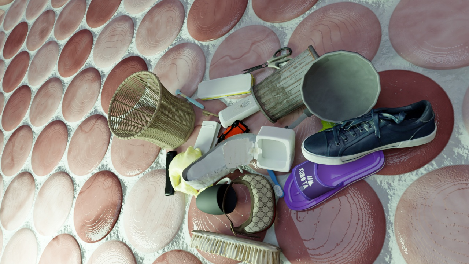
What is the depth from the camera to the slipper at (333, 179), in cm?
81.2
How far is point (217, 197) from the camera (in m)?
0.924
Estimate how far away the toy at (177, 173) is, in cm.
104.1
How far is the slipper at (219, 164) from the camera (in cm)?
95.8
